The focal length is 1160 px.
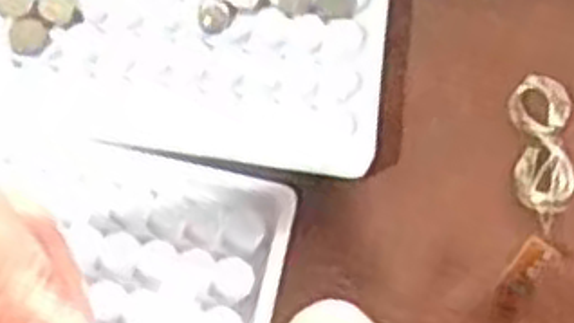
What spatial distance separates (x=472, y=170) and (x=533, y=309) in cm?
4.7

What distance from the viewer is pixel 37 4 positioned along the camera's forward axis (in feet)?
1.182

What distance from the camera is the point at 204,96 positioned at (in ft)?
1.184

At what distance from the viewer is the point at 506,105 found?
0.384 metres

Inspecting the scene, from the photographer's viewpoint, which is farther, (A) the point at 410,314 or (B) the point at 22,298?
(A) the point at 410,314

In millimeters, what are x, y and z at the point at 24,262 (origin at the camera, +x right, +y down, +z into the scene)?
(-46, 18, 203)

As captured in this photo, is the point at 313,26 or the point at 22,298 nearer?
the point at 22,298

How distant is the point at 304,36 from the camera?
1.220ft

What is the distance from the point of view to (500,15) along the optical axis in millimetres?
403

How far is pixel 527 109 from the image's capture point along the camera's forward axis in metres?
0.381

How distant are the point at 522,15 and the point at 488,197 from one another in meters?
0.074

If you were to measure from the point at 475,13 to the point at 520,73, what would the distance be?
0.089ft

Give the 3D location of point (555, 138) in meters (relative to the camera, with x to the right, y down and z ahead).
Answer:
(0.087, -0.008, 0.376)

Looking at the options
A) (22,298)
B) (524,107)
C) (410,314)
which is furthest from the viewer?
(524,107)

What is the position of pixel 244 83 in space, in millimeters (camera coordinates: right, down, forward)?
(-13, -24, 363)

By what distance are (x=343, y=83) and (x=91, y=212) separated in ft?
0.290

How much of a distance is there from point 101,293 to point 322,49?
10.4cm

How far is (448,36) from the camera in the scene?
39.7cm

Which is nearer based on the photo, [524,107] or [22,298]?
[22,298]

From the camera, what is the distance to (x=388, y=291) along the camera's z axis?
0.349 m

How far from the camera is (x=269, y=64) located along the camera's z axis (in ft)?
1.204

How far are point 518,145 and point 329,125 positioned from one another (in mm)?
65

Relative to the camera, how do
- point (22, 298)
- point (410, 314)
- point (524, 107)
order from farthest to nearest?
point (524, 107) > point (410, 314) > point (22, 298)
